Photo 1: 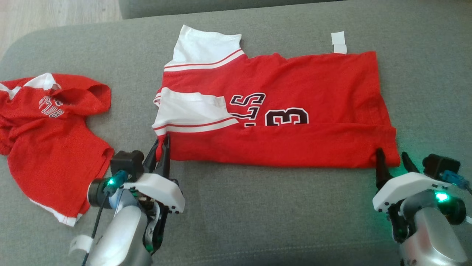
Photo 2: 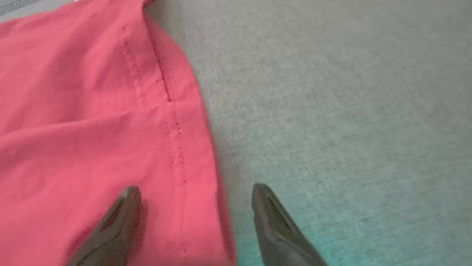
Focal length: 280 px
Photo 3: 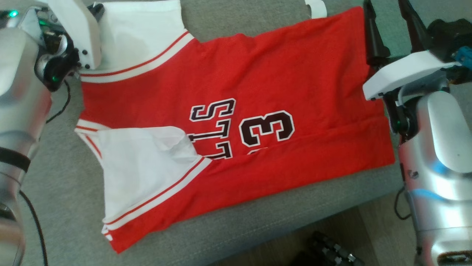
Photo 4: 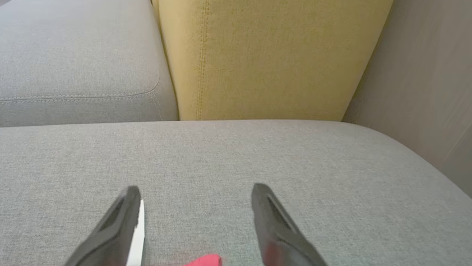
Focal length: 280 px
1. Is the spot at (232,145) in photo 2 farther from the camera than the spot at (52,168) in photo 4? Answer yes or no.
No
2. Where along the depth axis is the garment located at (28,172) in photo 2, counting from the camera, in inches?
4.3 inches
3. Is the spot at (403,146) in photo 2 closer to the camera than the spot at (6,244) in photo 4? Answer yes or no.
Yes
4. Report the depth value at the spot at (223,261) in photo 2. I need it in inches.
3.4 inches
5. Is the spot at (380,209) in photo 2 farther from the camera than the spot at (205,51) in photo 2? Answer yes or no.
No
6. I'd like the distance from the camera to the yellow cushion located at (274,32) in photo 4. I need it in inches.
16.9 inches
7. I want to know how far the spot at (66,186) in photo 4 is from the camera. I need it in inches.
8.5 inches
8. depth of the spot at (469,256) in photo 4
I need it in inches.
9.3 inches
